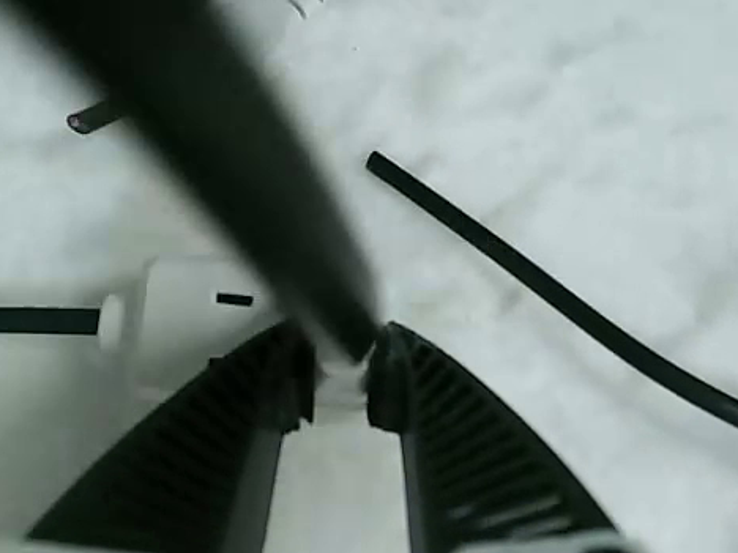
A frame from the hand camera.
Tell me which of the surface at (29, 408) and the surface at (440, 145) is more distant from the lens.
=> surface at (440, 145)
Camera distance of the surface at (382, 542) in m? Roughly is fine. Number only.
=> 0.15
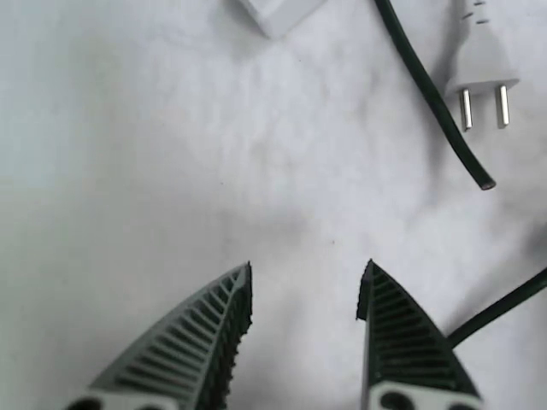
Tell me which of the surface at (446, 37) and the surface at (140, 271) is more distant from the lens.
=> surface at (140, 271)
Camera distance of the white two-prong plug at (483, 68) in m? Roughly is fine. Number only.
=> 0.13
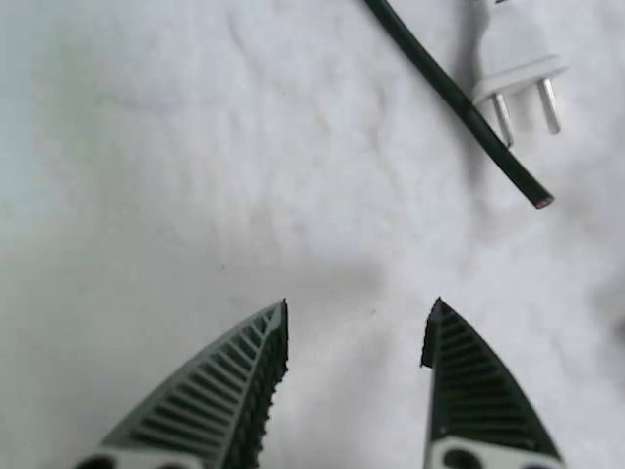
Camera distance of the surface at (104, 275) in m? Roughly is fine. Number only.
=> 0.16
